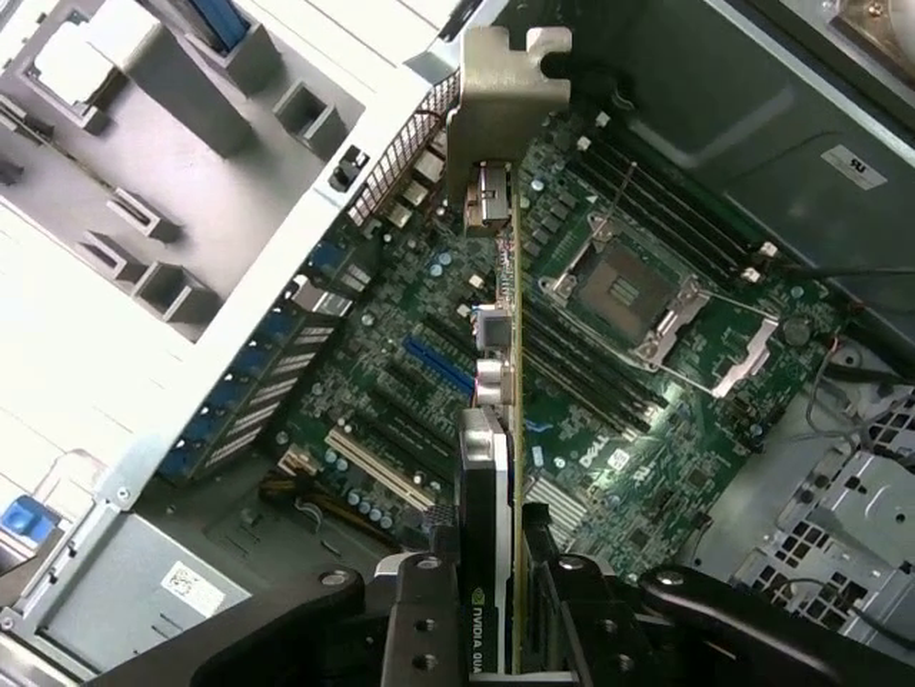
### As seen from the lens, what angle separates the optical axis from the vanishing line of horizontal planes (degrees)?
approx. 87 deg

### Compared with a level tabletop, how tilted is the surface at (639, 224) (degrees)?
approx. 1 deg

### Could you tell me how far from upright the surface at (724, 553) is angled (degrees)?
approx. 90 deg

